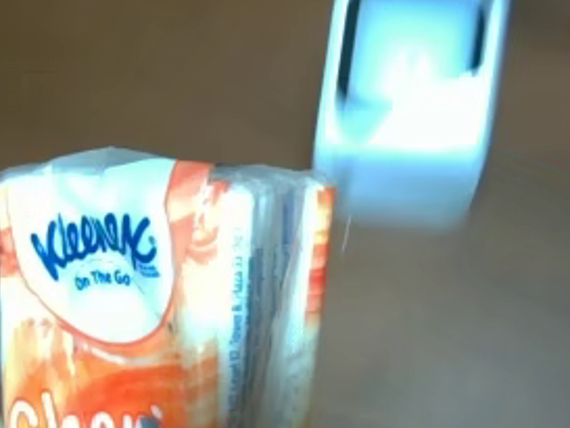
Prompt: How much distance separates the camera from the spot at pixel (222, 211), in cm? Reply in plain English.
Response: In this image, the depth of the spot at pixel (222, 211) is roughly 8.6cm.

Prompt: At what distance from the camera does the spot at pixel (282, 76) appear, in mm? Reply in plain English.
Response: Along the camera's viewing axis, the spot at pixel (282, 76) is 471mm out.

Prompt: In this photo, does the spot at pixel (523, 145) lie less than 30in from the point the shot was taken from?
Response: yes

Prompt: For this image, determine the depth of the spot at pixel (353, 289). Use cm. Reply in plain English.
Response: Looking through the camera, the spot at pixel (353, 289) is about 40.5cm away.

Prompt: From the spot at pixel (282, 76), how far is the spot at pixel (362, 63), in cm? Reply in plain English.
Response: Measured point to point, the spot at pixel (282, 76) and the spot at pixel (362, 63) are 10.6cm apart.

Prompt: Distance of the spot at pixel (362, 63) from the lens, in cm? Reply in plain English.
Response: Relative to the camera, the spot at pixel (362, 63) sits at a depth of 37.5cm.

